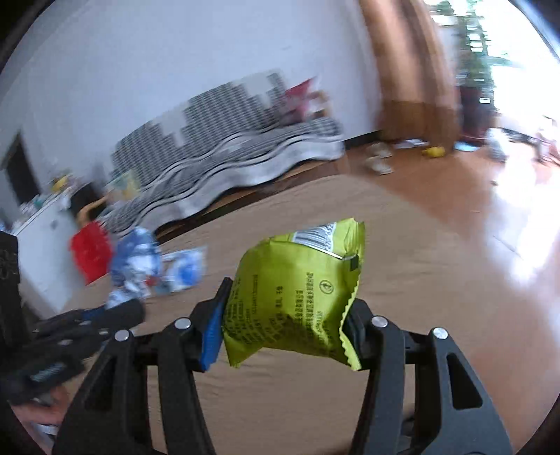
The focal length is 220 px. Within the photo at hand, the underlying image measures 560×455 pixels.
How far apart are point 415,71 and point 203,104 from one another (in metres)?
1.761

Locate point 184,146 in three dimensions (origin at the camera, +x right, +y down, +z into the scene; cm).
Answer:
(-68.6, -58.7, 133.3)

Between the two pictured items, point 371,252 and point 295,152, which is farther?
point 295,152

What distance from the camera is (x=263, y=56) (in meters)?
1.309

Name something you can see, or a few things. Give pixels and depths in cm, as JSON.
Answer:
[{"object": "green snack packet", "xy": [298, 290], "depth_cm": 8.1}]

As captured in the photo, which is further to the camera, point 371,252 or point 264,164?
point 264,164

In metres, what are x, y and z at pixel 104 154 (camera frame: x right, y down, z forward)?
(-1.441, -0.614, 1.222)

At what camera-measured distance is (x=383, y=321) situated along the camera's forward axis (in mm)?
74

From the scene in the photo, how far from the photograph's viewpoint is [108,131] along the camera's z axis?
1.186 m

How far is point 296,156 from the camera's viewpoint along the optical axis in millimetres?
1043

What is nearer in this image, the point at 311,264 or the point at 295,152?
the point at 311,264

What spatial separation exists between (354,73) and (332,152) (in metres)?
1.245

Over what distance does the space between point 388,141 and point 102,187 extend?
108.39 inches

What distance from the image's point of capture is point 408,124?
1583 millimetres

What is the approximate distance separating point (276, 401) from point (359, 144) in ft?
7.129

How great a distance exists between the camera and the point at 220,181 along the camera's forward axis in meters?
1.001

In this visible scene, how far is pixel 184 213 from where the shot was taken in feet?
3.265

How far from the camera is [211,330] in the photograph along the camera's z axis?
0.076 m
